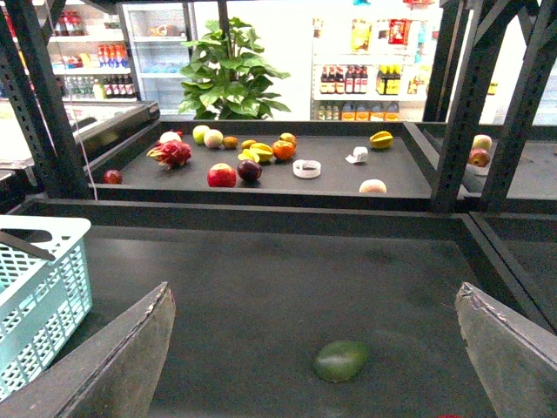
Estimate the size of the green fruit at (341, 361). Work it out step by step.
Real size: about 8.4 cm
Edge pixels: (313, 361), (366, 361)
Apparent size = 366 - 313 = 53 px
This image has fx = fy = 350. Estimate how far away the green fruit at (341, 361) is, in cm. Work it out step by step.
Depth = focal length * real size / apparent size = 350 * 8.4 / 53 = 55.5 cm
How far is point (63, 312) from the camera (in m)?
0.59
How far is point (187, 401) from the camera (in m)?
0.52
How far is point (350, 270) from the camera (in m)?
0.77
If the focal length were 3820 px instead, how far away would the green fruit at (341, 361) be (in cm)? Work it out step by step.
Depth = focal length * real size / apparent size = 3820 * 8.4 / 53 = 605.4 cm
